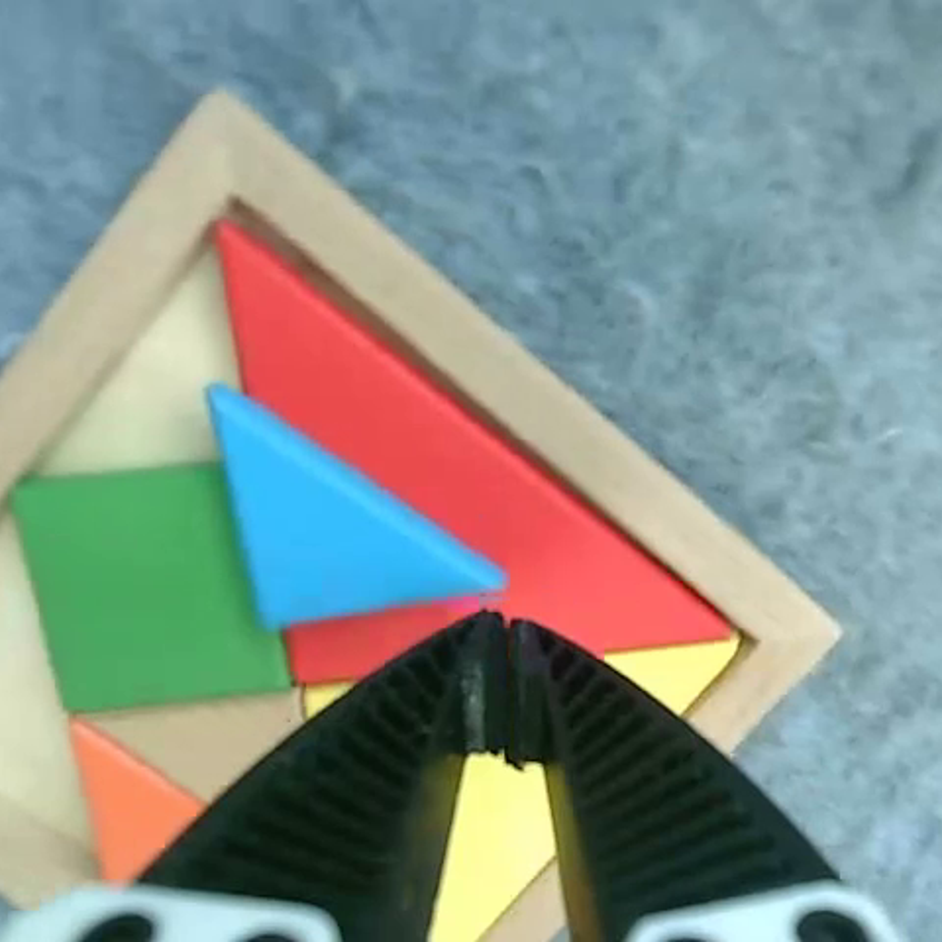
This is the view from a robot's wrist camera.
Input: In the real world, how wide is the green square at pixel [140, 591] (cm)? Roughly is fine.
Output: 3 centimeters
Input: How far into the scene is the red triangle at pixel [407, 462], counting from the camera?
[A] 19 centimeters [B] 9 centimeters [C] 13 centimeters
Output: [C]
Input: How far does the green square at pixel [140, 591] lie from the point of view of this shot?
[A] 5 centimeters [B] 13 centimeters [C] 21 centimeters [D] 8 centimeters
Output: [B]
Input: I'd like the distance from the camera to the light blue triangle at pixel [328, 519].
[A] 3 centimeters [B] 7 centimeters [C] 12 centimeters [D] 2 centimeters
Output: [C]
